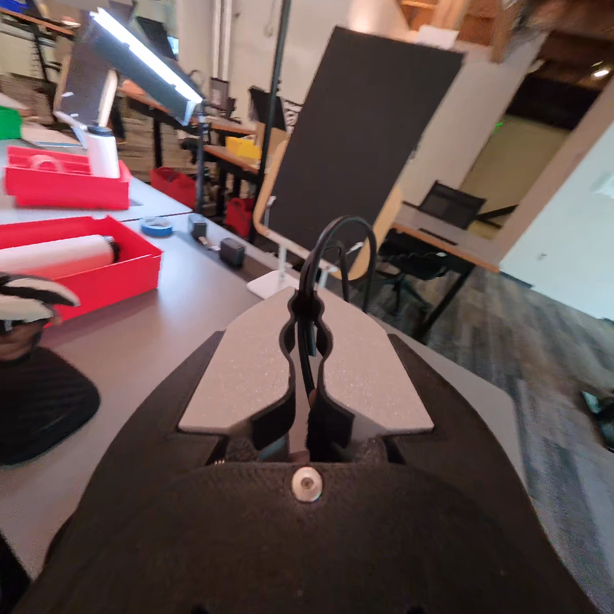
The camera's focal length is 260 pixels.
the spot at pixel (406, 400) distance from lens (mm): 71
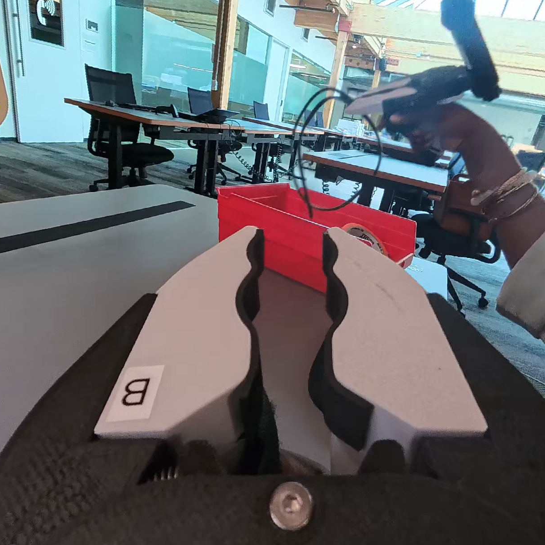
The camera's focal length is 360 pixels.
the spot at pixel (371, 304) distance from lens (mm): 89
